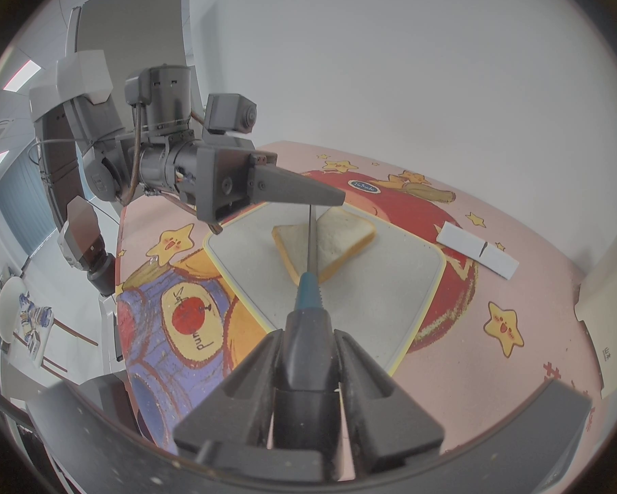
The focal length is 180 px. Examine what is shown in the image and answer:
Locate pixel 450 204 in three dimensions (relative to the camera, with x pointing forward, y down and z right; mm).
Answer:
(267, -78, 263)

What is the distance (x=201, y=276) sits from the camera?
0.590 feet

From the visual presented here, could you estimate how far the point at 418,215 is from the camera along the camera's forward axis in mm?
243

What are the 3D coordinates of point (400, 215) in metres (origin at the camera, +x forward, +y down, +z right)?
(0.242, -0.047, 0.136)

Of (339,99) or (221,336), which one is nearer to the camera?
(221,336)

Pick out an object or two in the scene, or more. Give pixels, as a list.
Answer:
- bread (340, 235)

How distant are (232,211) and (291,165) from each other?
0.331 metres

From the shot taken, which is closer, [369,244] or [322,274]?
[322,274]

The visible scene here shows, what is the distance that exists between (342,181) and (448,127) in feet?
0.862

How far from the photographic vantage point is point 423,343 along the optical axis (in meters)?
0.120

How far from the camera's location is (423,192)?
29.5 centimetres

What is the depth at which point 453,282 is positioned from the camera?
157 mm

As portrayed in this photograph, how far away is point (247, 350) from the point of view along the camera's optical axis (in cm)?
12.6

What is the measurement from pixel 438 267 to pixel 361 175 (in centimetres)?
25.2

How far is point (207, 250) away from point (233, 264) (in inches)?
2.01

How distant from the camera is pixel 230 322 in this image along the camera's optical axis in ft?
0.470

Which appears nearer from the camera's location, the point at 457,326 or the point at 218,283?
the point at 457,326

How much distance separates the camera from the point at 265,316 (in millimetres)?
144
